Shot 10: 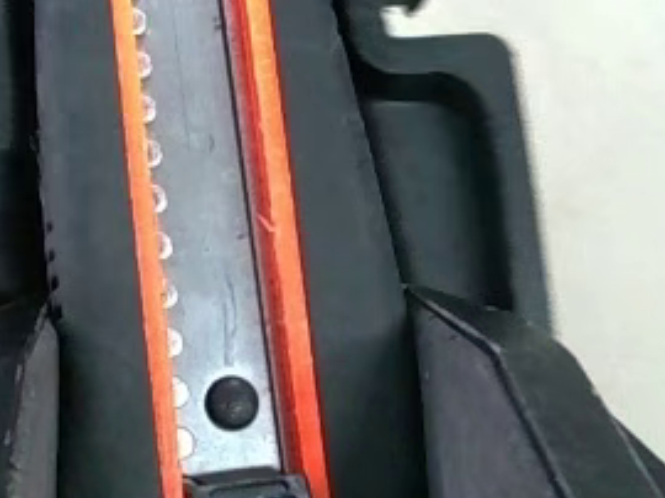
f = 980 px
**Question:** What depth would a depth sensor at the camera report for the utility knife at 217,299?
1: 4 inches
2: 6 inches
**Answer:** 1

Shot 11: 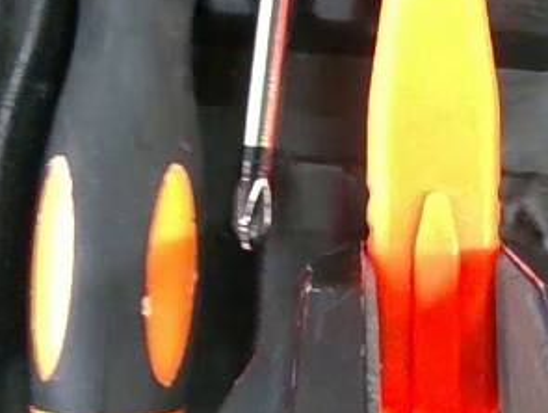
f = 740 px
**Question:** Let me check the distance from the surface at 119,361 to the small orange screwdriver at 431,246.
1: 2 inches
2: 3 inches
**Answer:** 1

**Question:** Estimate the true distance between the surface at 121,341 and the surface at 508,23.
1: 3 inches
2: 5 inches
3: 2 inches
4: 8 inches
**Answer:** 1

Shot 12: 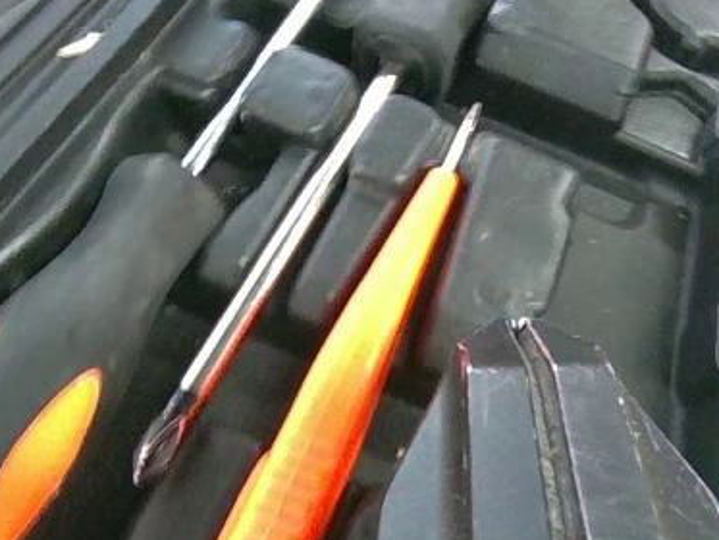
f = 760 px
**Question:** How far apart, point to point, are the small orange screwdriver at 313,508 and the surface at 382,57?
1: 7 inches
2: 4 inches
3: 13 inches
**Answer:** 2

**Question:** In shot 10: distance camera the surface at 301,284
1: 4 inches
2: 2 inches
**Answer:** 1

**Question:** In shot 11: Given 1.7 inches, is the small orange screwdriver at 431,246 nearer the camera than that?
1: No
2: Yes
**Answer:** 1

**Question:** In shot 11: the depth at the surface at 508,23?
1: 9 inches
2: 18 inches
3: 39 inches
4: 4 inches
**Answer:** 4

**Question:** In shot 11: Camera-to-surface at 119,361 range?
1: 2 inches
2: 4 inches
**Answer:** 2

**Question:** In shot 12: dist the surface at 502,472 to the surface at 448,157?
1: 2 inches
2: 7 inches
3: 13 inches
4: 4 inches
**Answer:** 4

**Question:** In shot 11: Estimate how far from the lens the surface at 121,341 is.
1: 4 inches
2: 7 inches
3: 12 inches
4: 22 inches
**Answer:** 1

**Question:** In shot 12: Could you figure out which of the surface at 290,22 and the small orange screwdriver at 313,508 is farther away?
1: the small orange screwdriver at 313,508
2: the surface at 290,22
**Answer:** 2

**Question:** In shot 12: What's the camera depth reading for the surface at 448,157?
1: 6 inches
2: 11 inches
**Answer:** 1

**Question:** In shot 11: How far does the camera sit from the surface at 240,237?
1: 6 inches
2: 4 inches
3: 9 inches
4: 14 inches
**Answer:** 2

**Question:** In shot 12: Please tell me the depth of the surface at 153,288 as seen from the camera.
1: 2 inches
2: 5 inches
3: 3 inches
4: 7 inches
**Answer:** 2

